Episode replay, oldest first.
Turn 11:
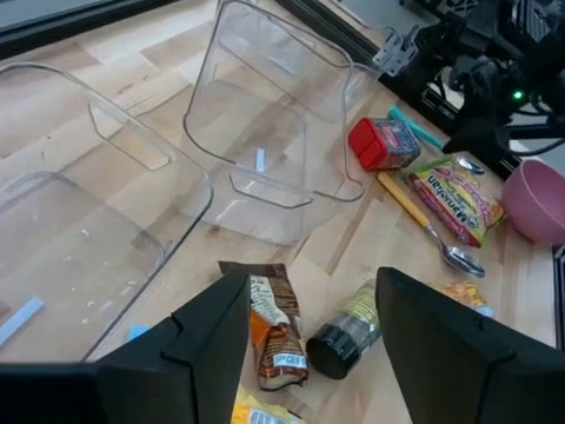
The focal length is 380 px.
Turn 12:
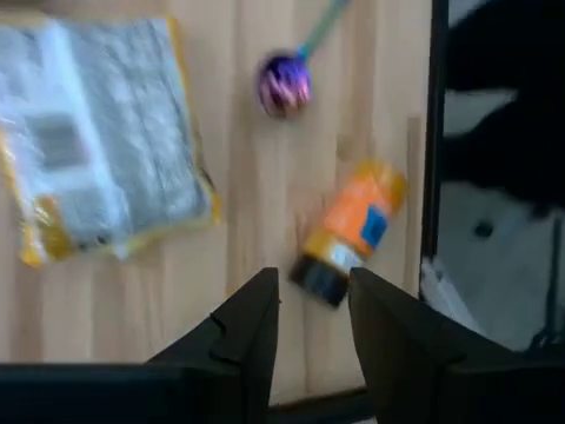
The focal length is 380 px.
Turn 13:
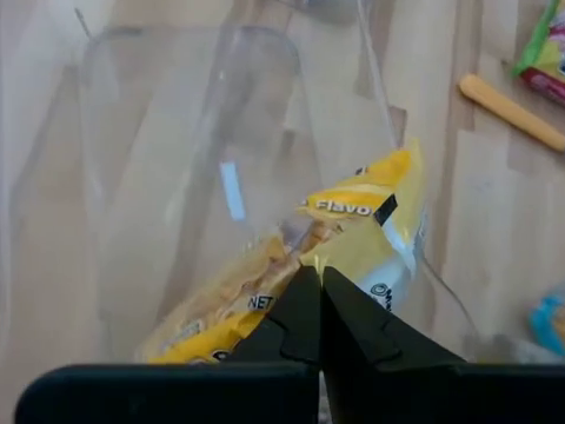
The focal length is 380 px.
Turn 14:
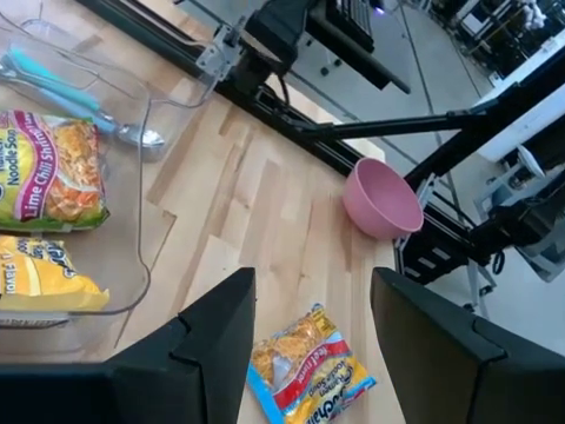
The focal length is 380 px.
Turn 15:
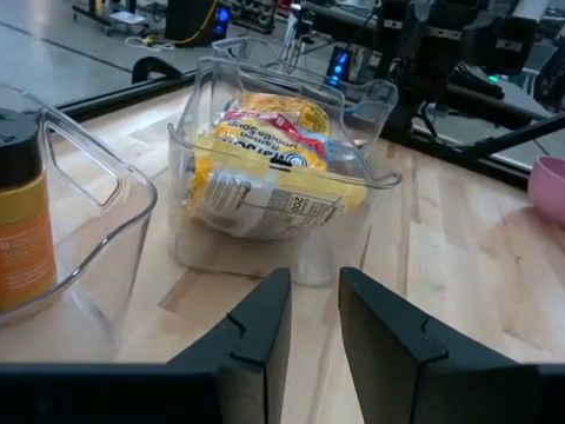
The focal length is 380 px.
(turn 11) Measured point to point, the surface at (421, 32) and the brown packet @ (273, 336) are 593 mm apart.
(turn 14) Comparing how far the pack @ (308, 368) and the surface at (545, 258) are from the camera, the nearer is the pack @ (308, 368).
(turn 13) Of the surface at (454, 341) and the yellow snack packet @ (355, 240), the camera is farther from the surface at (454, 341).
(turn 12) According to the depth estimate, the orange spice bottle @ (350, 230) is 268 mm from the camera.
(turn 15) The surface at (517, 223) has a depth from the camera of 536 mm.
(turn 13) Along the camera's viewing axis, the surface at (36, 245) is 216 mm out.
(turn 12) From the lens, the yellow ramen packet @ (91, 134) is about 201 mm away.
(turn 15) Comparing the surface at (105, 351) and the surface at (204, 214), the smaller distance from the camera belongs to the surface at (105, 351).
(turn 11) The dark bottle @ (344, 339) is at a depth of 326 mm.
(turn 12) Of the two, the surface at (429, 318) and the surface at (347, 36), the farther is the surface at (347, 36).
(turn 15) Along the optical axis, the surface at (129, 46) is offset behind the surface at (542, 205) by 2975 mm.
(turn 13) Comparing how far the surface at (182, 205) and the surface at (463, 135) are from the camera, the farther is the surface at (463, 135).
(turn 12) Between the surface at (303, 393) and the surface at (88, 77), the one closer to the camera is the surface at (88, 77).
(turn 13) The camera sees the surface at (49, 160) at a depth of 227 mm.
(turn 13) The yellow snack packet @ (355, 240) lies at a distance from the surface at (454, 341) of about 180 mm.
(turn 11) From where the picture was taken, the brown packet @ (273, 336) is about 312 mm away.
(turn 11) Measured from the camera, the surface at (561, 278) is 606 mm away.
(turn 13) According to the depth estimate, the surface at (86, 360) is 209 mm from the camera.
